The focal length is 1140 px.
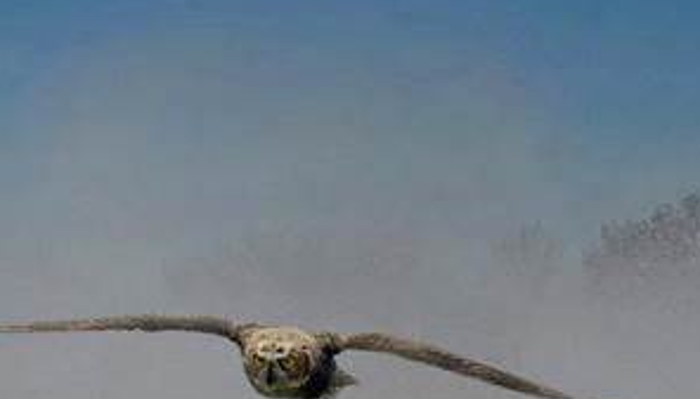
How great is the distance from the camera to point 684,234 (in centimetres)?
6817

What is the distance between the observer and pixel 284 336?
22.6 feet

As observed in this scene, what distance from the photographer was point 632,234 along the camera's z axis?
72.3 meters

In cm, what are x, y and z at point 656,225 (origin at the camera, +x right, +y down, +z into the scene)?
(1912, 159, 7017)

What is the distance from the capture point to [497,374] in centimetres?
610

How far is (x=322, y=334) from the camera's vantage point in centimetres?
728

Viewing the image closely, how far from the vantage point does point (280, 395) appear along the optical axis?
269 inches

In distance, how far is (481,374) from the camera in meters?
6.11

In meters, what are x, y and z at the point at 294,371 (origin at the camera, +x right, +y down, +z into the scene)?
(-0.32, 1.01, 6.73)

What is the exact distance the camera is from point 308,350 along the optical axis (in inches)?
269

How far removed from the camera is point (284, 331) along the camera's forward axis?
694cm
